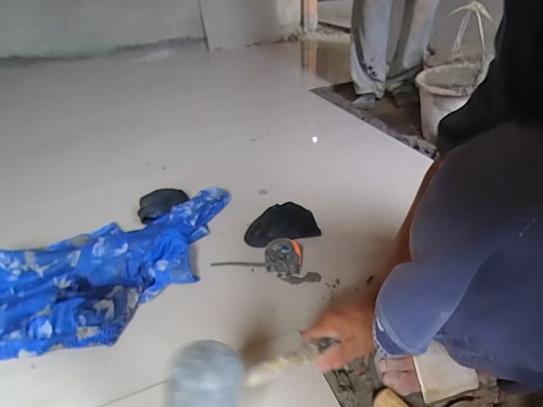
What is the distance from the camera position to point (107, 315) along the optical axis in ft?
1.758

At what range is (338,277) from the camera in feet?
2.004

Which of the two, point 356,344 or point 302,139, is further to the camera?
point 302,139

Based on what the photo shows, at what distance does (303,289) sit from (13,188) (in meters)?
0.949

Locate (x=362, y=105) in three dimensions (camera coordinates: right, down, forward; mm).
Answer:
(376, -397, 1412)

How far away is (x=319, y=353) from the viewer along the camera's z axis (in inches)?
14.26

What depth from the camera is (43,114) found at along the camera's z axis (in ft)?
4.583

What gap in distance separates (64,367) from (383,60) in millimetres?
1459

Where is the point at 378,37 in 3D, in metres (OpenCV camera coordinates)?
(0.412, -0.630, 1.336)

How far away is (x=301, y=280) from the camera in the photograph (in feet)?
2.008

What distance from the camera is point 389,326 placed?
0.229 m

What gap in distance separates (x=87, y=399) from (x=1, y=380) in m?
0.141

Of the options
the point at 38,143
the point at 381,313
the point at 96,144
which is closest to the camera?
the point at 381,313

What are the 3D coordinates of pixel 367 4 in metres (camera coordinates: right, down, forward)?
(0.340, -0.693, 1.234)

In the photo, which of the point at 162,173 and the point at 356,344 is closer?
the point at 356,344

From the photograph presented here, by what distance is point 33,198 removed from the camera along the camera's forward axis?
1.005 meters

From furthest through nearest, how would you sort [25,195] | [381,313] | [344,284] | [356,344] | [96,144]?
1. [96,144]
2. [25,195]
3. [344,284]
4. [356,344]
5. [381,313]

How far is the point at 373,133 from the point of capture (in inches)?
46.05

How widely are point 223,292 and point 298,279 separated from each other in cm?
13.8

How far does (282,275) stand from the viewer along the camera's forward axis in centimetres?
62.4

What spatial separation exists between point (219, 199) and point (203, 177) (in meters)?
0.235

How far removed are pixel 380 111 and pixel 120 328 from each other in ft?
3.956

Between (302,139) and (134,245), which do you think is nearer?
(134,245)
